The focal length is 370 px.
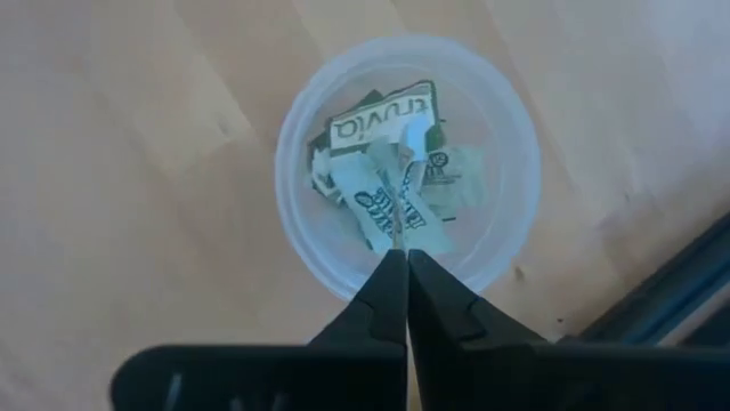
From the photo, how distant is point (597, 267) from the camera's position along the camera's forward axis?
222mm

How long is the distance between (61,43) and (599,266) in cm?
29.9

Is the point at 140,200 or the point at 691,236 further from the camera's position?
the point at 691,236

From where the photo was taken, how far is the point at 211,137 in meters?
0.172

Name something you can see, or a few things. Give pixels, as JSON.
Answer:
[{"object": "small round clear plastic bin", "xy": [412, 171]}]

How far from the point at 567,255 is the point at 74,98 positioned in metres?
0.263

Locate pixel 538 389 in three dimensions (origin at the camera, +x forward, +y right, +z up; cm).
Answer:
(3.6, 1.7, -1.8)

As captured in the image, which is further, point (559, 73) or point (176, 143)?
point (559, 73)

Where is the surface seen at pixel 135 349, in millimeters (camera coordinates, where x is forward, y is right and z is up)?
(170, -106, -67)

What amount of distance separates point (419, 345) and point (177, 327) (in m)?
0.139

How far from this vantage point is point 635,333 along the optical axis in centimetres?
20.5

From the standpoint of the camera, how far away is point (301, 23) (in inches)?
6.97

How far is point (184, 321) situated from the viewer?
0.568ft

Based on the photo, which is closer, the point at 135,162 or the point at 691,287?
the point at 135,162

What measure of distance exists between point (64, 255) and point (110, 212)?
0.026 meters

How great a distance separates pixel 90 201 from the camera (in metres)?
0.162

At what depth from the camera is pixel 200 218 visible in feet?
0.566

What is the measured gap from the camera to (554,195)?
0.699ft
